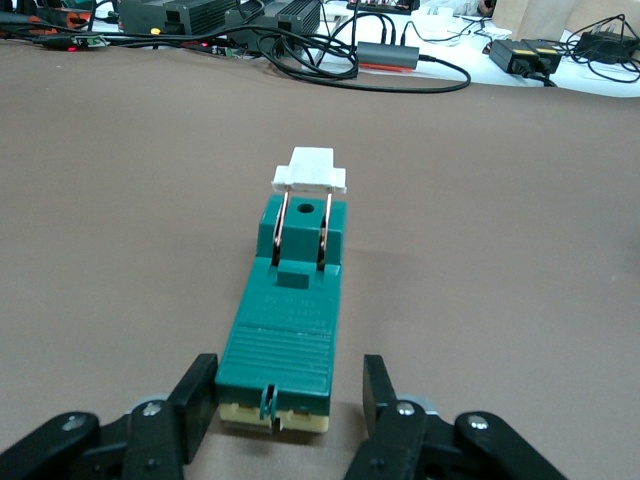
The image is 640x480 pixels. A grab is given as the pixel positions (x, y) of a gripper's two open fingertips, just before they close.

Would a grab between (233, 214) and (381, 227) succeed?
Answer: Yes

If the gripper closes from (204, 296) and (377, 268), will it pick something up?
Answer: Yes

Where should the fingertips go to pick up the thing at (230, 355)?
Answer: [[231, 282], [362, 297]]

